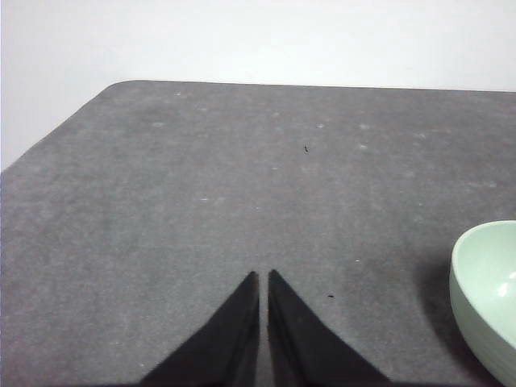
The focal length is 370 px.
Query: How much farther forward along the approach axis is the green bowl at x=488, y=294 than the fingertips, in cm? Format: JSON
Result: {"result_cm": 11.4}
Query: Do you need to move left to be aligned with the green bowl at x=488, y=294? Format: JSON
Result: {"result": false}
